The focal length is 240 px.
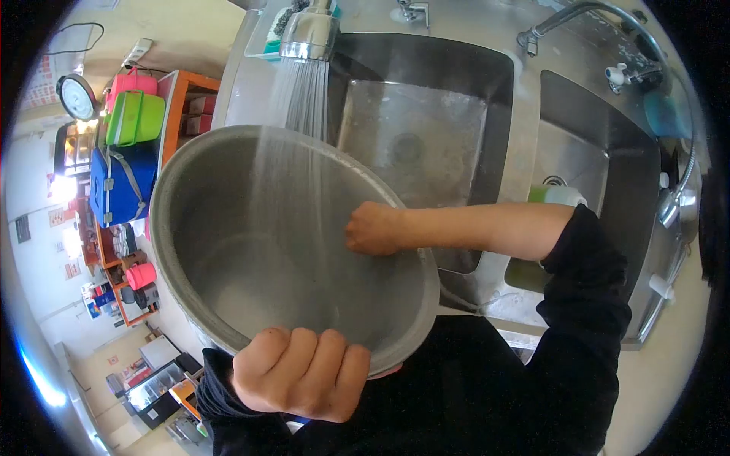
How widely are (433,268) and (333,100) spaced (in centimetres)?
64.3

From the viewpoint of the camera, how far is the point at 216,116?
0.507m

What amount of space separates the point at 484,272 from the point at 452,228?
223 millimetres

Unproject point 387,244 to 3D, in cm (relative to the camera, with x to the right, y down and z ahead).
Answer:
(3.5, 2.3, 29.6)

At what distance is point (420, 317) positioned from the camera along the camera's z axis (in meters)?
0.239

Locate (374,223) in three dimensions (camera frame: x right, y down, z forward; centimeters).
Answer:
(1.9, -0.4, 30.4)

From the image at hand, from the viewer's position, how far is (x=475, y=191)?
631mm

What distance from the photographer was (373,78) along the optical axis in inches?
25.86

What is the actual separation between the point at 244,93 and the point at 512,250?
2.131 ft

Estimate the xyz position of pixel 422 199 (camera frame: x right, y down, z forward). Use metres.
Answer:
(0.192, -0.082, 0.706)

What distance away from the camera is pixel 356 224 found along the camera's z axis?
12.83 inches

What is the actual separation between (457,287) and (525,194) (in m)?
0.219

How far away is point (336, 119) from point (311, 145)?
0.408 m

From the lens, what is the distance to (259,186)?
0.373 meters

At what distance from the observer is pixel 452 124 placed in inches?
24.07

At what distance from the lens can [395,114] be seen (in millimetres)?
670

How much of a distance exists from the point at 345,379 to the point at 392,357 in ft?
0.223

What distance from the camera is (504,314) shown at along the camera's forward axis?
0.392m
